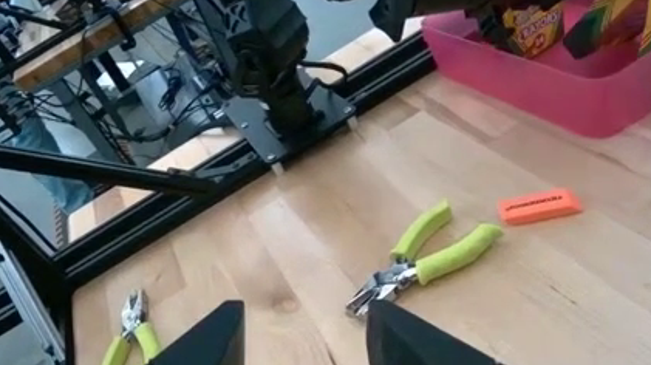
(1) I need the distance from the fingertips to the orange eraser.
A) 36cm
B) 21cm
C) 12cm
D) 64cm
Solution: A
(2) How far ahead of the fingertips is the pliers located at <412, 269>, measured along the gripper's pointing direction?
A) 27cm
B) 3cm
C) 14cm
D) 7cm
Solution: A
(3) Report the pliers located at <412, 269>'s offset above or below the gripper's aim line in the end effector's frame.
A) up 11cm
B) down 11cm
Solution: B
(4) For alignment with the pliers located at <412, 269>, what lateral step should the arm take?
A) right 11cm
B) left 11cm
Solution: A
